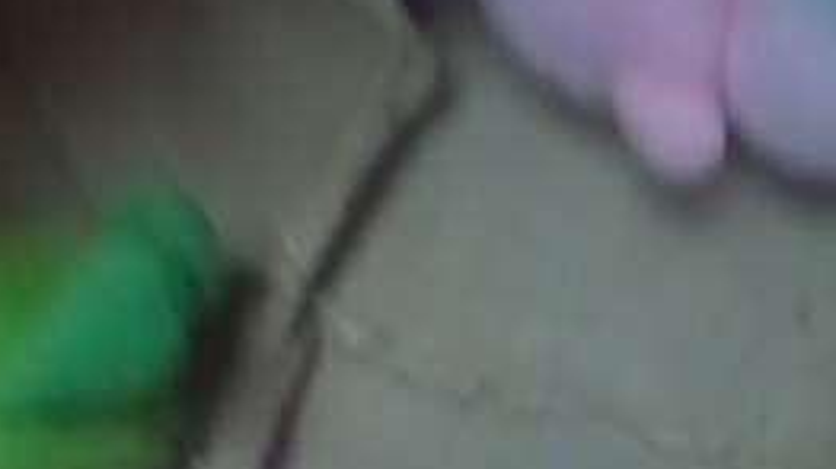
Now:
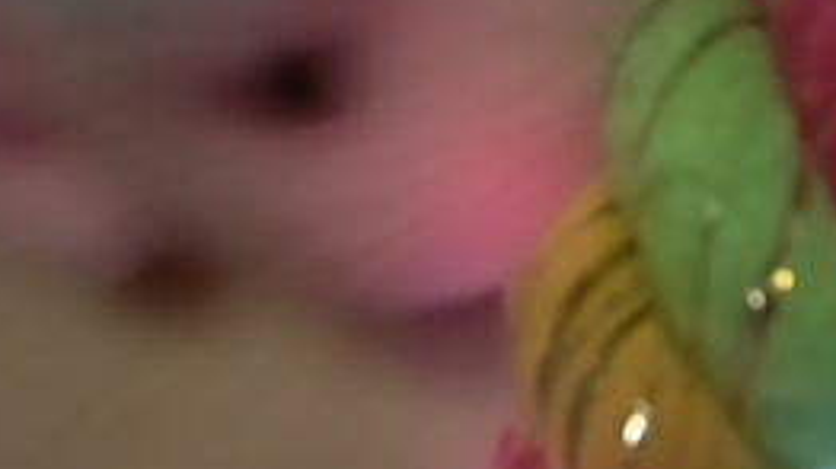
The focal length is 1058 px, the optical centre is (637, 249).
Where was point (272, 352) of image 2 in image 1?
[678, 246]
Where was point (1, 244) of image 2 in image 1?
[559, 163]
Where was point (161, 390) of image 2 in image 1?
[622, 252]
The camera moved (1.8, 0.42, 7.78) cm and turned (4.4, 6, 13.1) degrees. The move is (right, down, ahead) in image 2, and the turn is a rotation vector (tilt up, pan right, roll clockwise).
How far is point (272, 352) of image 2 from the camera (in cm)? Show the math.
Same point in image 1: (678, 246)
Lens distortion: small
Corrected for the turn = (678, 246) rotated by (-4.4, -6, -13.1) degrees = (575, 330)
Disparity in x = 575 - 272 = 303 px
Pixels from centre = 575 - 637 = -62 px
Depth = (focal length * move right - pixels from centre * move ahead) / disparity = (1058 * 1.8 - (-62) * 7.78) / 303 = (1904.4 - (-482.36)) / 303 = 2386.76 / 303 = 7.9 cm
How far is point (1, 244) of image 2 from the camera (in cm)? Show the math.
Same point in image 1: (559, 163)
Lens distortion: too large to triangulate
Estimated depth: about 7.5 cm
